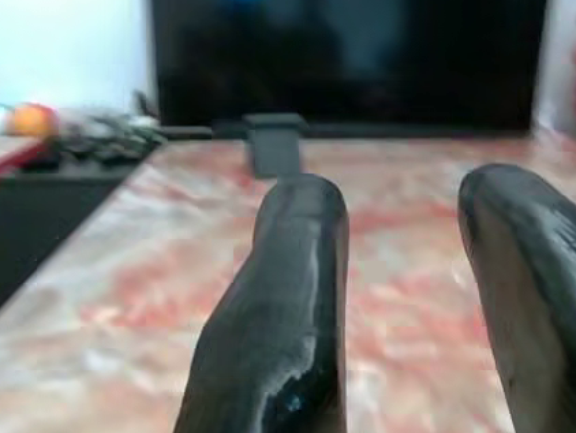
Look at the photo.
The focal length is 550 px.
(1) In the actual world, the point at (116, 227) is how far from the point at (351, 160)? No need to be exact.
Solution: ~444 mm
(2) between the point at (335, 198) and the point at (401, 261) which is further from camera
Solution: the point at (401, 261)
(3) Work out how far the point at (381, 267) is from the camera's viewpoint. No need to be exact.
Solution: ~498 mm
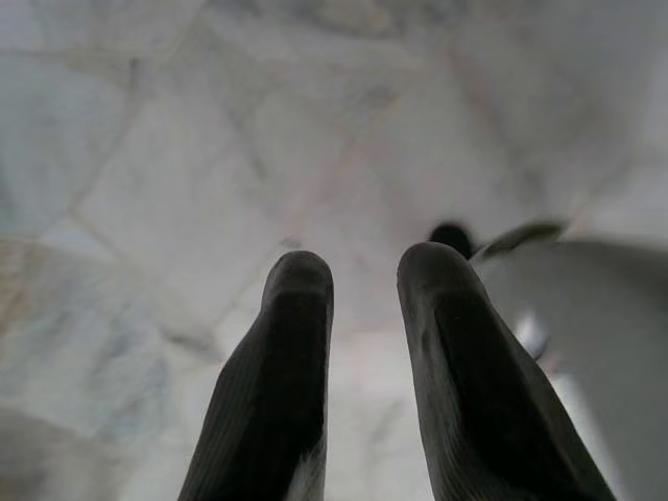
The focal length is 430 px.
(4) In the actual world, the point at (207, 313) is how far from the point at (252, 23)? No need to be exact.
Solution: ~443 mm
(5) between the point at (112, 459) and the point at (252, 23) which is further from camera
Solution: the point at (112, 459)
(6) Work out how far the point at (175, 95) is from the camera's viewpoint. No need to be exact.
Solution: ~646 mm
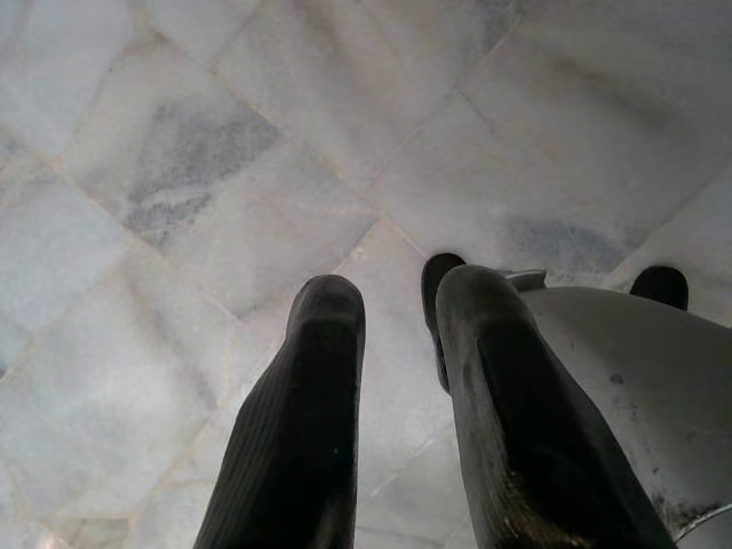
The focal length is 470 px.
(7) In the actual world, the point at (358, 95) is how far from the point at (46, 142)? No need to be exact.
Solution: ~449 mm
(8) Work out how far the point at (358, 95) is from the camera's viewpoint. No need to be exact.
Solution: ~623 mm
